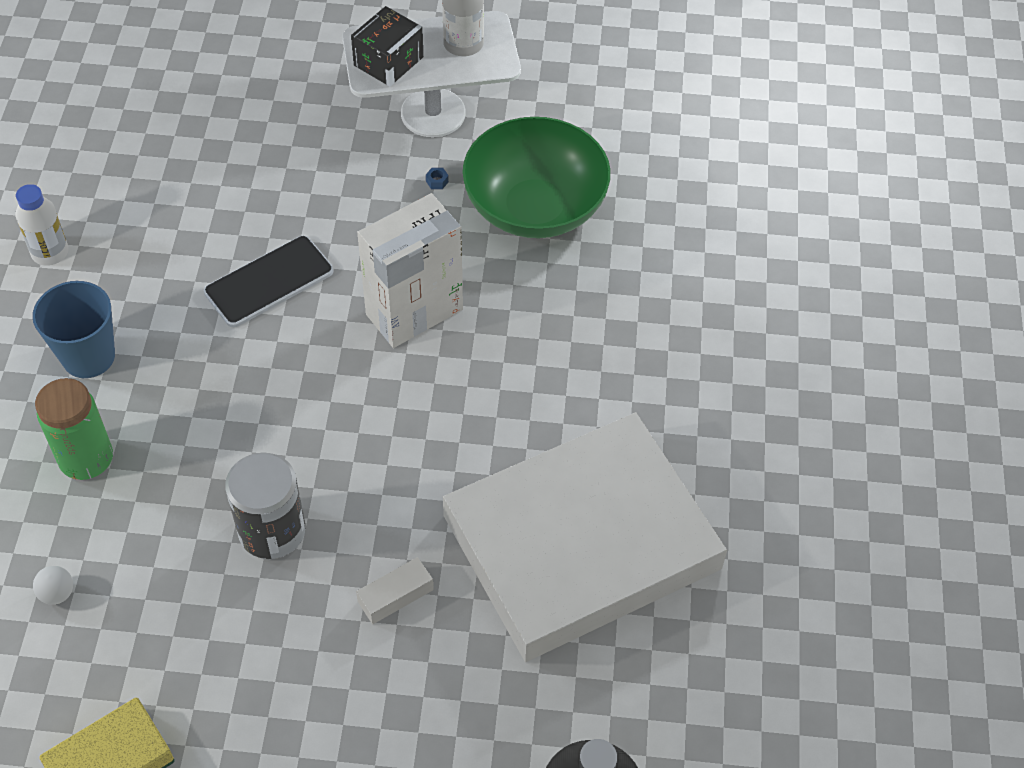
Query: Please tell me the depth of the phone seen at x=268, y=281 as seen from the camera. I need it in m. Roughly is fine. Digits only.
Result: 1.9
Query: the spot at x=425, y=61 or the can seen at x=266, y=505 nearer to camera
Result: can seen at x=266, y=505
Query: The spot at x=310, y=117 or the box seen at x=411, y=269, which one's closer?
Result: box seen at x=411, y=269
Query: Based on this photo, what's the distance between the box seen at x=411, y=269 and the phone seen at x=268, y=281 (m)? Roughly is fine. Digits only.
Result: 0.2
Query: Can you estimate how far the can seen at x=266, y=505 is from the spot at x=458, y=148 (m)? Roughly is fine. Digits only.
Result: 0.6
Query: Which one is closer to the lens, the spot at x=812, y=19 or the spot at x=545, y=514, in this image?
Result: spot at x=545, y=514
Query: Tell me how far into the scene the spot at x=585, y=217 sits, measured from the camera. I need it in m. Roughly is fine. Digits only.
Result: 1.9
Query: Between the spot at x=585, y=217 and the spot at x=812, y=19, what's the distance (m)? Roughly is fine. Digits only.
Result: 0.5
